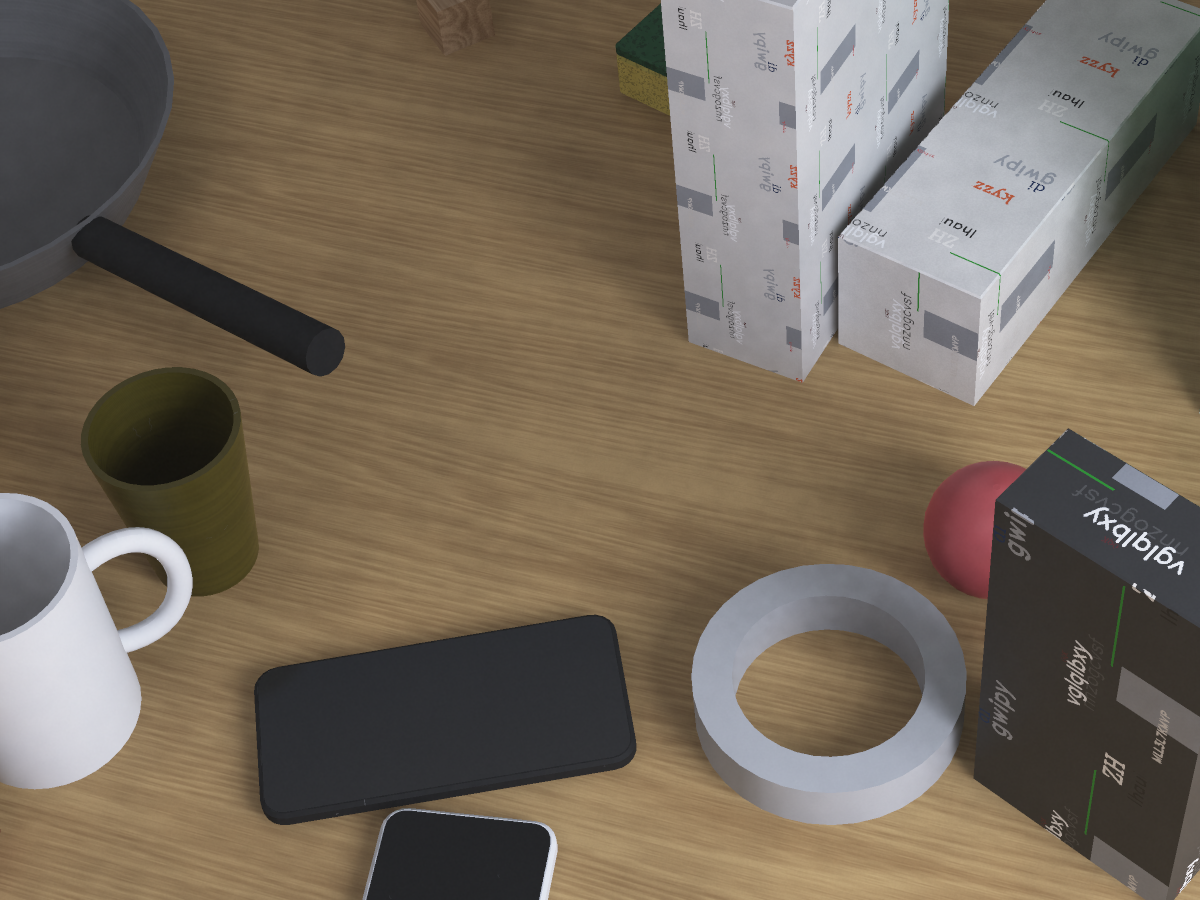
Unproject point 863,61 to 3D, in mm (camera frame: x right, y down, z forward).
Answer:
(110, -162, 955)

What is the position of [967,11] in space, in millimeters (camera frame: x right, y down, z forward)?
(190, -227, 1181)

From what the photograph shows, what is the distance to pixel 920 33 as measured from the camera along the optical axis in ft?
3.310

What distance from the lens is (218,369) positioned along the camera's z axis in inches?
41.99

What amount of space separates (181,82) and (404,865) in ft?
1.625

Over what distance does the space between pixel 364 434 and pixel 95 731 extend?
7.59 inches

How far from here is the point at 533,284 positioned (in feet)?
3.557

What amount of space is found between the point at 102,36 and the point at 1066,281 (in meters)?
0.512

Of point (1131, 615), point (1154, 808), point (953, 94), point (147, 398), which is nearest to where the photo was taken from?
point (1131, 615)

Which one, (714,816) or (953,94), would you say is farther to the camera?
(953,94)

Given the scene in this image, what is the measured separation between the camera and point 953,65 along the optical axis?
3.793ft

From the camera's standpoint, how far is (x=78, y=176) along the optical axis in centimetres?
115.3

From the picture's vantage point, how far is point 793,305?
993 mm

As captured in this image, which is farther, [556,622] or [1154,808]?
[556,622]

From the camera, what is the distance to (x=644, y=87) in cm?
114.5

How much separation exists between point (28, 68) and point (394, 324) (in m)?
0.284

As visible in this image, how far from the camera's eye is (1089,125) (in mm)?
1019

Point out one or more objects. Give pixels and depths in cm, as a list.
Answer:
- mug [69,644]: 87.7 cm
- box [1017,189]: 99.7 cm
